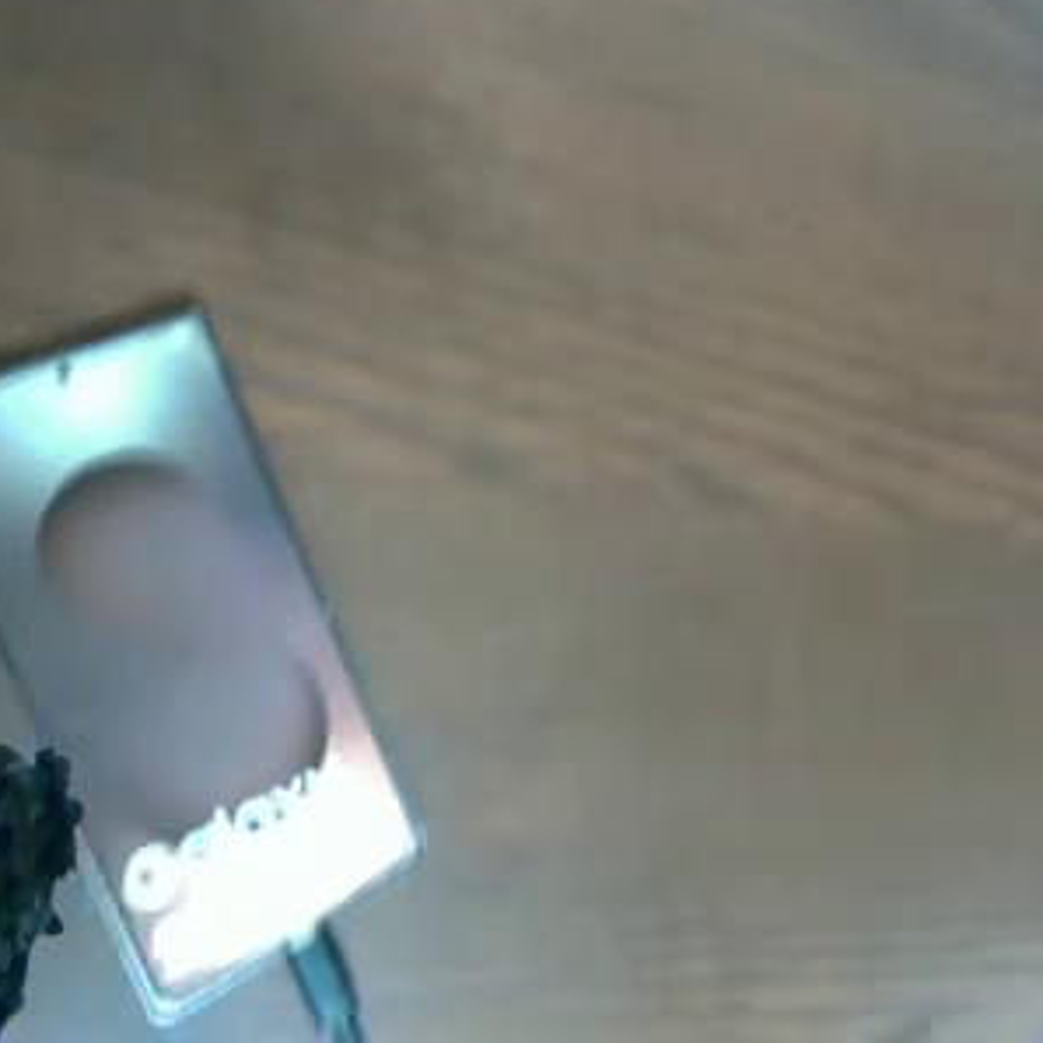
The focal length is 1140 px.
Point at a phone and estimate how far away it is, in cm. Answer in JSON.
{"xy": [92, 463], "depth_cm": 28.5}
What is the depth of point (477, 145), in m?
0.36
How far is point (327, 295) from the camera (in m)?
0.33
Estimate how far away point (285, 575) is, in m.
0.31
